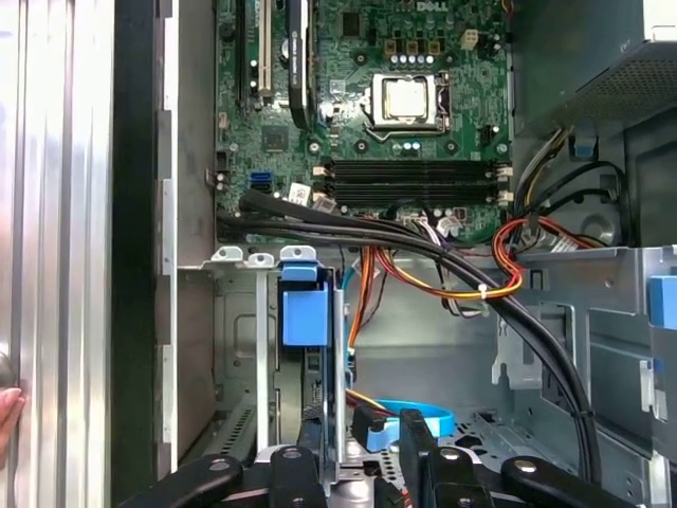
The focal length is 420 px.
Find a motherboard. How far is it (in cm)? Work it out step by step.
Pixel: (361, 106)
Edge pixels: (217, 121), (508, 121)
Span in pixels = 508 - 217 = 291 px
Actual span ≈ 24.3 cm
Depth = focal length · actual span / span in pixels = 420 · 24.3 / 291 = 35.1 cm
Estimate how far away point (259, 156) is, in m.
0.34
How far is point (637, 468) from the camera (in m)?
0.21
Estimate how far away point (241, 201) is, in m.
0.31
